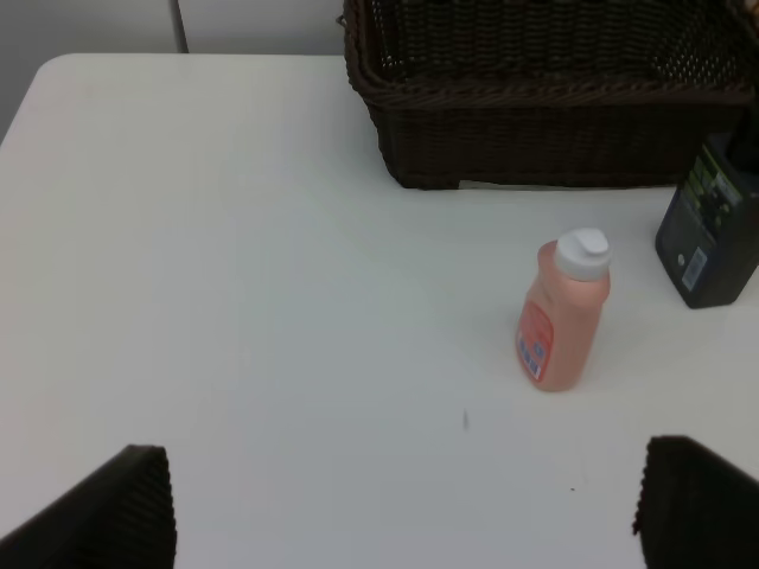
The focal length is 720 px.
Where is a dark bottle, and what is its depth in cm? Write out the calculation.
Pixel: (707, 237)
Edge pixels: (707, 138), (707, 306)
Span in the image = 306 - 138 = 168 px
Actual span ~ 11.1 cm
Distance = focal length * actual span / span in the image = 720 * 11.1 / 168 = 47.6 cm
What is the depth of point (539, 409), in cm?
43.3
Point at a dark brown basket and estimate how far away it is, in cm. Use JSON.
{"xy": [502, 91], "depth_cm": 47.1}
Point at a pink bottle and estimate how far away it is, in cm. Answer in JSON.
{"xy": [567, 295], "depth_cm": 38.0}
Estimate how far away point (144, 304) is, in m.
0.48
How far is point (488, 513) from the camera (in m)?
0.39
